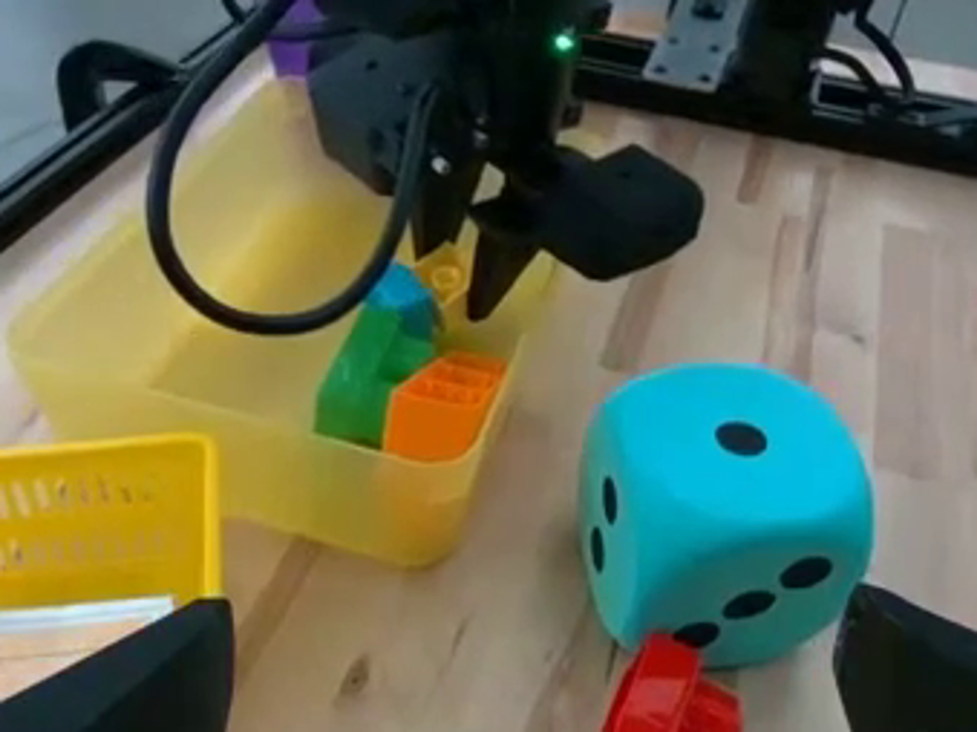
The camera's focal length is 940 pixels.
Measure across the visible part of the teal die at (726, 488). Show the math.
True size: about 10.5 cm
Edge pixels: (726, 364), (726, 664)
Apparent size = 664 - 364 = 300 px
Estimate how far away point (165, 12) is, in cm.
304.3
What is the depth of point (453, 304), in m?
0.441
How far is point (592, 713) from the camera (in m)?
0.325
